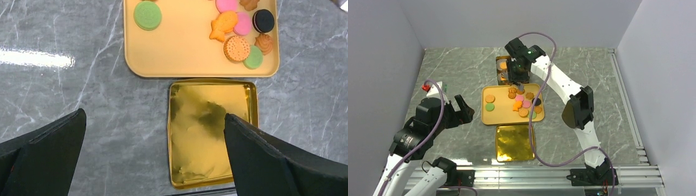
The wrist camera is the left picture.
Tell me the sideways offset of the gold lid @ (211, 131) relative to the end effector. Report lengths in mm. My estimate is 87 millimeters right.
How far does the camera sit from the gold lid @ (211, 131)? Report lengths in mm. The gold lid @ (211, 131) sits about 422 millimeters away.
